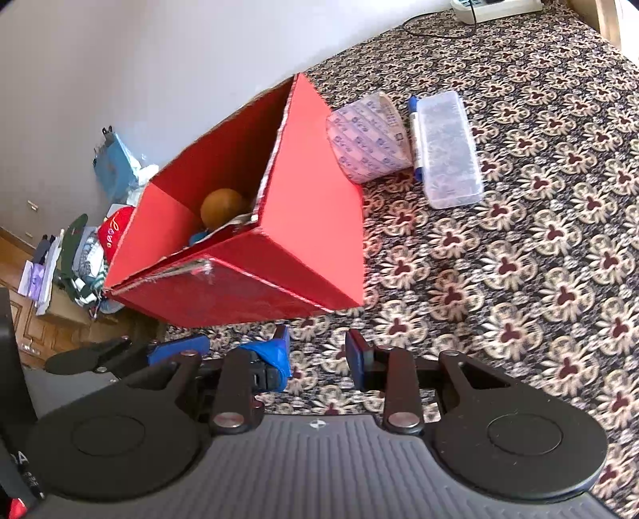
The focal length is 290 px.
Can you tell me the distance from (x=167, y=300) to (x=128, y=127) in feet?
2.499

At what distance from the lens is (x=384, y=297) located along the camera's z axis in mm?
238

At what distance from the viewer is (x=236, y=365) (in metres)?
0.078

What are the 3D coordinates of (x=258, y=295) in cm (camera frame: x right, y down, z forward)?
(-4.8, 2.8, 23.5)

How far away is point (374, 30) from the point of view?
478 millimetres

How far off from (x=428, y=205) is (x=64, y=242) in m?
0.987

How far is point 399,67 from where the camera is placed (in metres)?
0.376

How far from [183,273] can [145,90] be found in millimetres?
733

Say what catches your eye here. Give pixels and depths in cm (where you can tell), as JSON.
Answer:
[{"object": "patterned tape roll", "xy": [369, 137], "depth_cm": 24.0}, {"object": "blue bag", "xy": [114, 168], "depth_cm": 76.7}, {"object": "blue-capped marker", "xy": [415, 135], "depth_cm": 27.3}, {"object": "clear plastic case", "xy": [449, 149]}, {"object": "red cap", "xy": [114, 236], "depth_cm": 67.5}, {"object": "floral tablecloth", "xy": [538, 279], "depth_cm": 16.9}]

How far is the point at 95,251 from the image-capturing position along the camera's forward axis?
0.676 metres

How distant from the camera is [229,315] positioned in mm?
294

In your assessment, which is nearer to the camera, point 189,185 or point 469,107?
point 469,107

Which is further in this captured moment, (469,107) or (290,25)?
(290,25)

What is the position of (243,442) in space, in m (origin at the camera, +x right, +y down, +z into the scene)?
(-0.015, 0.036, 0.050)

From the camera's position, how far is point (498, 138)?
0.233 meters

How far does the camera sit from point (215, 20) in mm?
464

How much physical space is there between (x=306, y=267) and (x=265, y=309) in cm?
9.5

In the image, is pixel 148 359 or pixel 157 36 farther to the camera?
pixel 157 36
